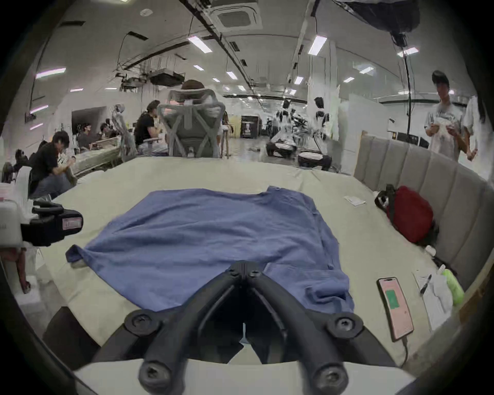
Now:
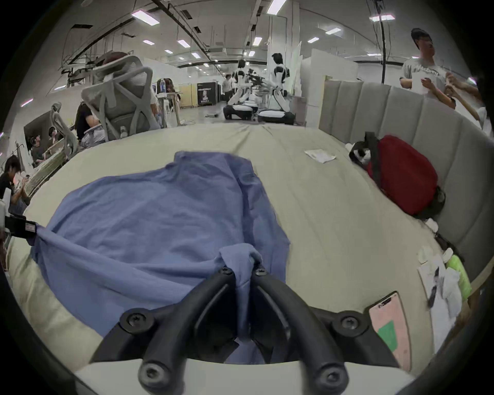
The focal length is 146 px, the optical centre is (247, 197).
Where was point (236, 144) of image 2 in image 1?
[299, 186]
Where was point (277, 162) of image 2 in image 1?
[327, 202]
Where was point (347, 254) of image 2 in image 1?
[367, 254]
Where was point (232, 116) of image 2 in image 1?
[274, 153]
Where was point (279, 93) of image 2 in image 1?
[319, 136]
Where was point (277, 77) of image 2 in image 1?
[318, 121]
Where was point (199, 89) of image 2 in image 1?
[243, 121]
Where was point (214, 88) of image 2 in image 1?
[256, 122]
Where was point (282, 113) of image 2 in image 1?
[321, 155]
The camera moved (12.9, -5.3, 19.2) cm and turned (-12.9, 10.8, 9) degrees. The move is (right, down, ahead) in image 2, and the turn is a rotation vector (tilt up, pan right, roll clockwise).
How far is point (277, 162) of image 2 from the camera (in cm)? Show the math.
Same point in image 1: (327, 202)
Lens distortion: too large to triangulate
Depth by eye ≈ 38.0 cm
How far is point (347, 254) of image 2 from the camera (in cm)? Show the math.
Same point in image 1: (367, 254)
Lens distortion: too large to triangulate
Depth by eye ≈ 17.1 cm
